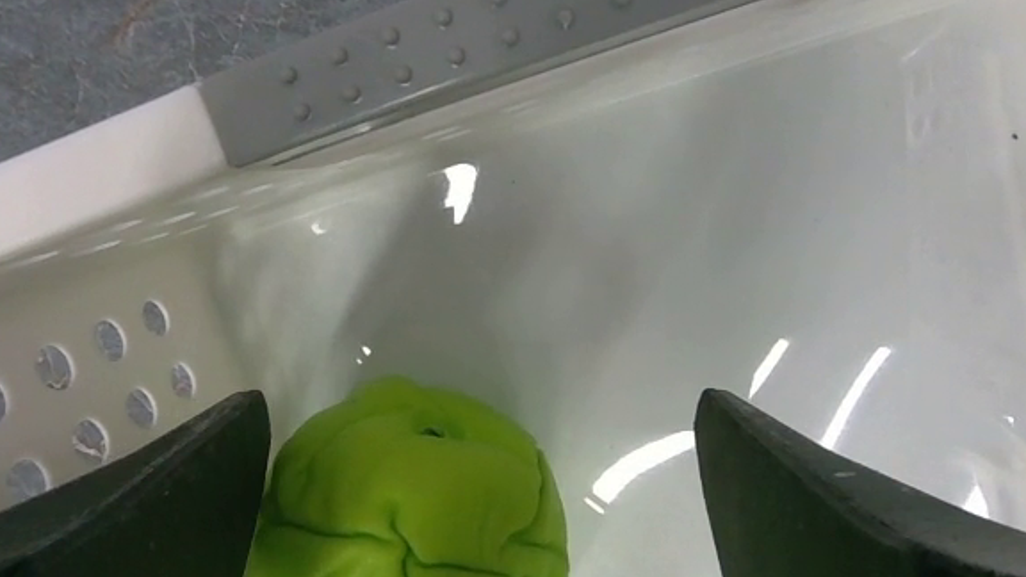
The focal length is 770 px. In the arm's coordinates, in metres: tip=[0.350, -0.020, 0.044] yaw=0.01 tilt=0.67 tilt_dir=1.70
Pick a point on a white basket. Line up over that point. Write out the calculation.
White basket: pixel (822, 207)
Going straight down, the gripper lands at: (484, 402)
Gap right in the image: about 0.070 m
Gap up in the image: about 0.036 m
Image right, in the arm's axes = (cos(yaw), sin(yaw)) = (cos(0.01), sin(0.01)) = (1.000, 0.010)
Image up, in the arm's axes = (-sin(yaw), cos(yaw)) = (-0.010, 1.000)
Move = gap right * image right + gap up * image up = 0.070 * (1.000, 0.010) + 0.036 * (-0.010, 1.000) = (0.070, 0.037) m
New position = tip + move = (0.350, -0.020) + (0.070, 0.037) = (0.420, 0.017) m
Length of the move = sqrt(0.070^2 + 0.037^2) = 0.079 m
Lined up already (within 0.02 m)? 0.079 >= 0.02, so no
